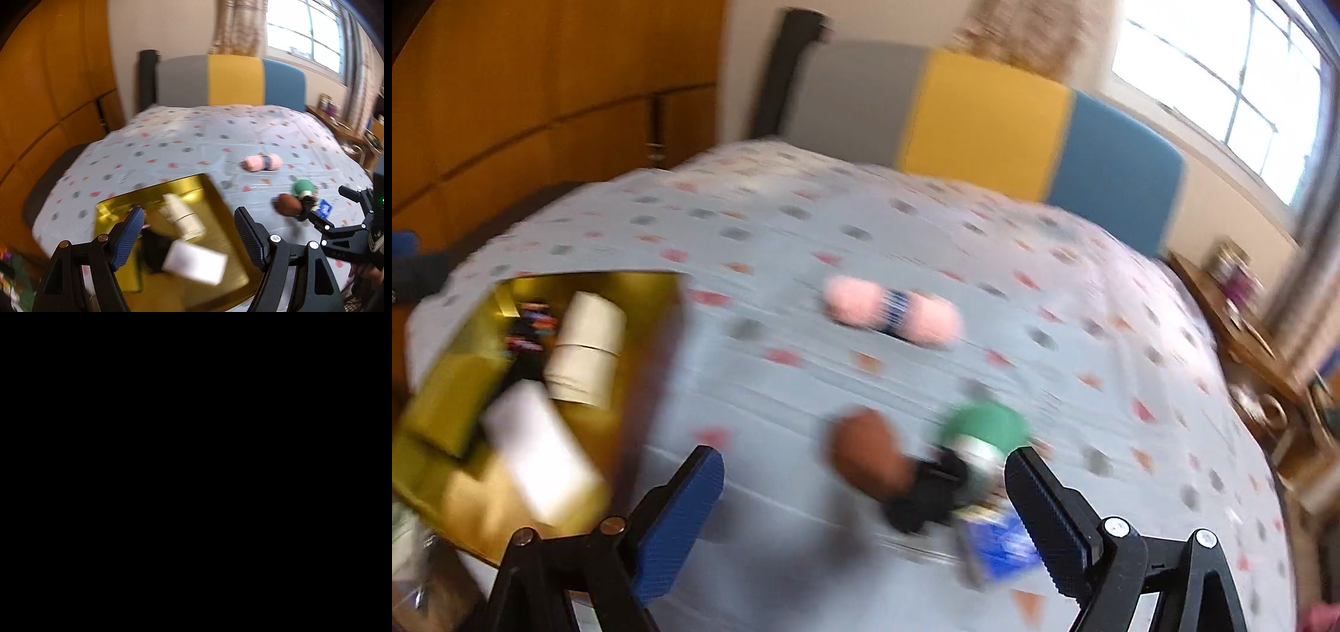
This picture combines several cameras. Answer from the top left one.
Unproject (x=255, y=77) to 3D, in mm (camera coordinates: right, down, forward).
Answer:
(453, -611, 780)

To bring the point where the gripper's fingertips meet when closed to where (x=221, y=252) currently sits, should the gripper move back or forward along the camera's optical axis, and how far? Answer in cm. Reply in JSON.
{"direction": "forward", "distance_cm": 11.4}

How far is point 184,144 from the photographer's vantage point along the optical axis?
0.533 meters

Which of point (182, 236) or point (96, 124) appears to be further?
point (96, 124)

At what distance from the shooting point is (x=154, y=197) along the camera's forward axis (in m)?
0.342

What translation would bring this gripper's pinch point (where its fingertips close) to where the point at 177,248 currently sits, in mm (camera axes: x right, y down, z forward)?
(-18, 99, 91)

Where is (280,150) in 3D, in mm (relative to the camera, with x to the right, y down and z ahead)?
(350, -64, 480)

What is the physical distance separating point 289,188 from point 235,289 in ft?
0.995

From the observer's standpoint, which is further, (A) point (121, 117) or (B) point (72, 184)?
(A) point (121, 117)

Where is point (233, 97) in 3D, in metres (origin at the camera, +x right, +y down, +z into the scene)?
(0.301, -0.476, 0.885)

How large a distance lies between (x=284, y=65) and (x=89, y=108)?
1.477m

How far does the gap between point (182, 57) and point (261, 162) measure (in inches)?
37.10

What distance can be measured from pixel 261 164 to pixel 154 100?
0.989 meters

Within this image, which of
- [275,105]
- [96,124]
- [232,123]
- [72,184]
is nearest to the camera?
[72,184]

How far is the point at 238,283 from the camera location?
19.2 centimetres

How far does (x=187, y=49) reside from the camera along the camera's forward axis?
36.24 inches

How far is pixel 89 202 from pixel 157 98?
89.7 cm

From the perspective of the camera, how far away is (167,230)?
292mm

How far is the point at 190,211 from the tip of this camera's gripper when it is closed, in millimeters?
174

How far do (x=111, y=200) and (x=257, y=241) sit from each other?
1.074 ft

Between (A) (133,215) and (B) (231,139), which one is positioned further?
(B) (231,139)

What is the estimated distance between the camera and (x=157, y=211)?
33.0 cm

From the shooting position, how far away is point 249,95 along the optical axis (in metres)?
0.855

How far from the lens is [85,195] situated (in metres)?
0.378

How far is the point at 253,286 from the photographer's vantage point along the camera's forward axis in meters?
0.181

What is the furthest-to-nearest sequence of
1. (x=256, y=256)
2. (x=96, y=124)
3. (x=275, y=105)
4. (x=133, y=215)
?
(x=96, y=124), (x=275, y=105), (x=133, y=215), (x=256, y=256)

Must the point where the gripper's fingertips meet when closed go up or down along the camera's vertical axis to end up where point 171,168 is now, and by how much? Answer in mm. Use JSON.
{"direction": "up", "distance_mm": 33}
